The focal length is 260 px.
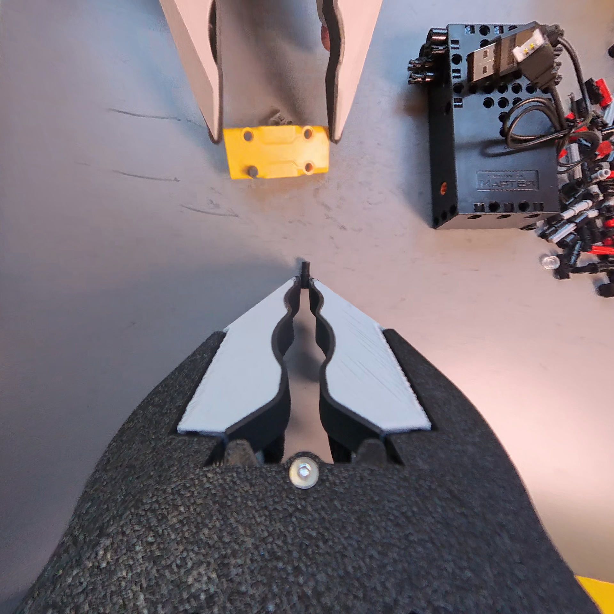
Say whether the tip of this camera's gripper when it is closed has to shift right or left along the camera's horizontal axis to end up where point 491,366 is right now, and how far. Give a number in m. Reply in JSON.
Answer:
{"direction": "right", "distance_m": 0.114}

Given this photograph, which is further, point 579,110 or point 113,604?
point 579,110

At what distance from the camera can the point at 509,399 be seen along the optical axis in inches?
6.22

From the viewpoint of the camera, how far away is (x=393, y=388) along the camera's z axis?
7.4 cm

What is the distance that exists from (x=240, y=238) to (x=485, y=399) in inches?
7.03

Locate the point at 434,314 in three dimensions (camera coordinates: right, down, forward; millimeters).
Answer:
(78, 4, 158)

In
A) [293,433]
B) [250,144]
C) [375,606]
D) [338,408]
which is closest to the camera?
[375,606]

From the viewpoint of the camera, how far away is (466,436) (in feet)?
0.204

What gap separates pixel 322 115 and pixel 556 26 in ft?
0.398

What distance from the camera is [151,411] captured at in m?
0.067

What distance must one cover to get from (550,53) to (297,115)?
11.8 cm

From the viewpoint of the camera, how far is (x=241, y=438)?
0.210 ft

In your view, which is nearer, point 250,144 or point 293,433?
point 250,144

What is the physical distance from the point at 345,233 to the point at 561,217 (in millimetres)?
134

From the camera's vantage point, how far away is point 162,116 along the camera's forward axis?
155 mm

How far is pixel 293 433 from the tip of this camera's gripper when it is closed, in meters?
0.090

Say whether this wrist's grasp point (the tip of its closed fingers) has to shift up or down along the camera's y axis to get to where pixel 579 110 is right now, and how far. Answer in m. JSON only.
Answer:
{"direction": "up", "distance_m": 0.108}

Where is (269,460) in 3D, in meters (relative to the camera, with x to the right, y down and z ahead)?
(-0.022, 0.090, 0.150)

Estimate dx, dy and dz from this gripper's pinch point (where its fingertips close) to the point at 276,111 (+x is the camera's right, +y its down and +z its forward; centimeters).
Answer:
(-1.9, -10.5, 0.5)

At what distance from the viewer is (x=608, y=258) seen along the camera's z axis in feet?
0.524

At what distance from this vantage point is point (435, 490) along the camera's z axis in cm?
4.9

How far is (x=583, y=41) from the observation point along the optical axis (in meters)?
0.167

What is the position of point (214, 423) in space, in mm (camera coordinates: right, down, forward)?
(-23, 29, 65)

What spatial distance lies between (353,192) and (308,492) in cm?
15.5

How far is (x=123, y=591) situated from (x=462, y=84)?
0.220 meters

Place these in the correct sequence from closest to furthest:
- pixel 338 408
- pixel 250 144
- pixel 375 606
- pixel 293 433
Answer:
pixel 375 606 → pixel 338 408 → pixel 250 144 → pixel 293 433

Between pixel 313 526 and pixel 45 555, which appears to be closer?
pixel 313 526
